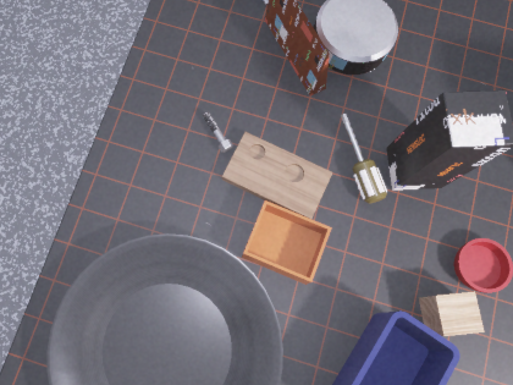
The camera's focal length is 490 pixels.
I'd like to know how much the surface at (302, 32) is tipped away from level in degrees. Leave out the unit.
90
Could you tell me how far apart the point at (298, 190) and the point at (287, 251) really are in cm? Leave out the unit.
6
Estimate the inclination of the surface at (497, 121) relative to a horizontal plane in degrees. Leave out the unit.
0
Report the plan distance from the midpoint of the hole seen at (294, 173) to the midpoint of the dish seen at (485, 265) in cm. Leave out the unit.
20
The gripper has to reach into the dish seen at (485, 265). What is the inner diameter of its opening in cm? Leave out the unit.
4
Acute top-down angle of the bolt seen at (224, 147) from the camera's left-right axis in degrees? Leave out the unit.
58
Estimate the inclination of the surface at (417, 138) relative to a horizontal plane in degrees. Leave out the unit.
90
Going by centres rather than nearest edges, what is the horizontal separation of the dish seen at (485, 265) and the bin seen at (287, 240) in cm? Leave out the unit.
19
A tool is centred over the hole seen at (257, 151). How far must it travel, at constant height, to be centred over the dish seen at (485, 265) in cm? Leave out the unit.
24
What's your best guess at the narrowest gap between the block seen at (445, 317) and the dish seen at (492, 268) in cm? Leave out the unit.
1
